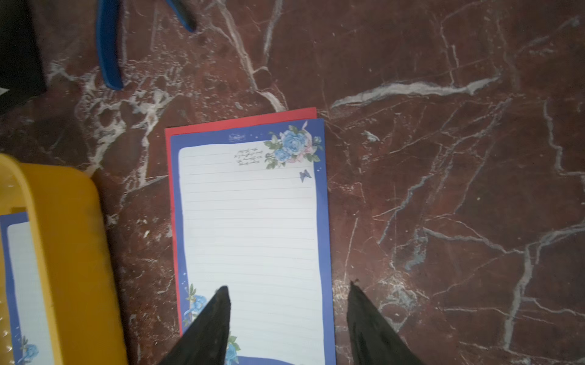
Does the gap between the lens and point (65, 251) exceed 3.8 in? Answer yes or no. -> yes
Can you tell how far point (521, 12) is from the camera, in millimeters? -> 160
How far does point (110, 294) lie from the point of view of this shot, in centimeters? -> 24.0
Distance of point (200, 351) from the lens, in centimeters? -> 6.4
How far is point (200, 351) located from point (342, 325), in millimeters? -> 178
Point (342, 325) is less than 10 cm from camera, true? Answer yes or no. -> no
